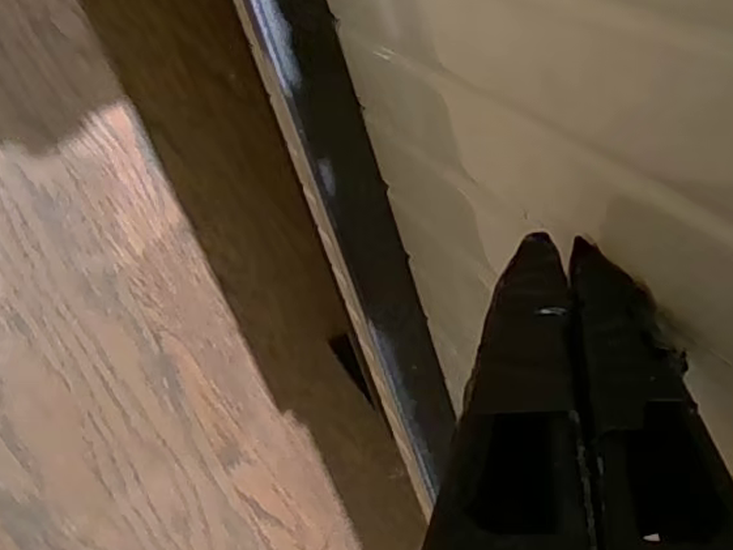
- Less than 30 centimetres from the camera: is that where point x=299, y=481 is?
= No
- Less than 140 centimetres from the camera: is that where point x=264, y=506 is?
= Yes
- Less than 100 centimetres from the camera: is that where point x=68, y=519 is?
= Yes
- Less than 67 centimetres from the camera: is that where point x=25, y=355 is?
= Yes
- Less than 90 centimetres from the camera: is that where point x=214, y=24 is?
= Yes
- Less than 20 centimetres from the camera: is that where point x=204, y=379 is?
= No
